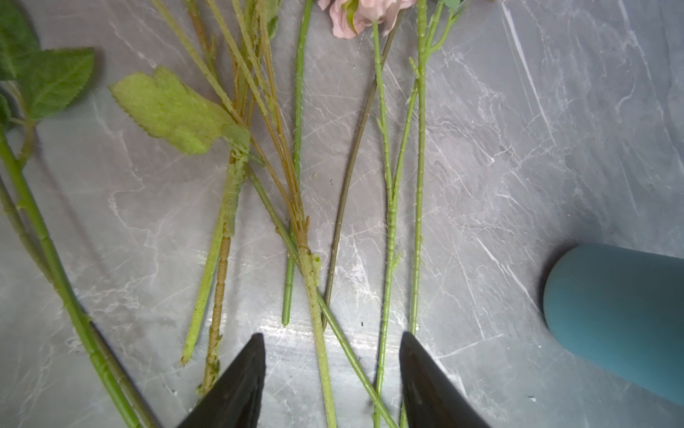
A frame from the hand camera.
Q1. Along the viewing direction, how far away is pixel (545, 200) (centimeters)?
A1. About 22.6 cm

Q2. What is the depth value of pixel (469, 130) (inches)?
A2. About 8.1 in

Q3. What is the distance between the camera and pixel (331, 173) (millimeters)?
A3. About 186 mm

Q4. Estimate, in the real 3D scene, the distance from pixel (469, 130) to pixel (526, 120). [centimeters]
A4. About 6.1 cm

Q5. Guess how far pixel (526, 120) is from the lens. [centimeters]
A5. About 21.8 cm

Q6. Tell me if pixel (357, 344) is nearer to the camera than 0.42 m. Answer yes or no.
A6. Yes

